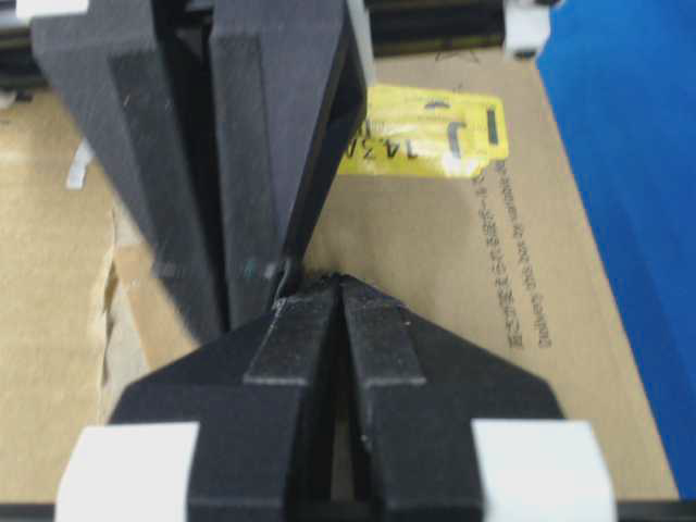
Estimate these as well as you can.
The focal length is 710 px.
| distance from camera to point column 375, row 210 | 18.6cm |
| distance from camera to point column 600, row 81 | 38.5cm |
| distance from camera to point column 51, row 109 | 19.3cm |
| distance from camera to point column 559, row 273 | 18.3cm |
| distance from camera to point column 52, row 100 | 19.5cm |
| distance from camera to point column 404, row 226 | 18.5cm |
